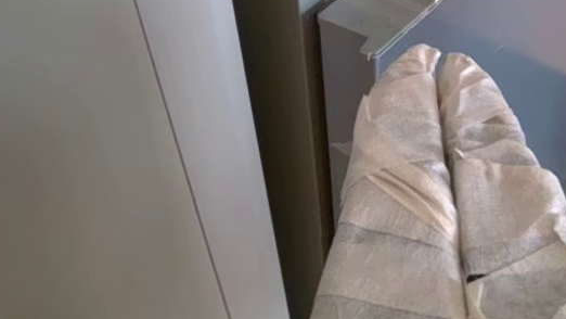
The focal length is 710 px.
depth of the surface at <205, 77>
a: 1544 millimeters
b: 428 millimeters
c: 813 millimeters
b

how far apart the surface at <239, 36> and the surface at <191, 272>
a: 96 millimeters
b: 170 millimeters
b

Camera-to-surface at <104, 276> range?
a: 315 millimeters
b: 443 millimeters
b

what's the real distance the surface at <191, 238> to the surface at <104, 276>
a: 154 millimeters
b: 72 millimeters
b

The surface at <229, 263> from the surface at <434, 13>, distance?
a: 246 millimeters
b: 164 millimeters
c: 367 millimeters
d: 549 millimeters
a

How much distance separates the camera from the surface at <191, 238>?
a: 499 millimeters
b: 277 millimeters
a

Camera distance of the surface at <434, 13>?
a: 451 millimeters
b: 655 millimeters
a

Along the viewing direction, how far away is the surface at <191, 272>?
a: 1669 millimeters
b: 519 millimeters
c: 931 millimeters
b

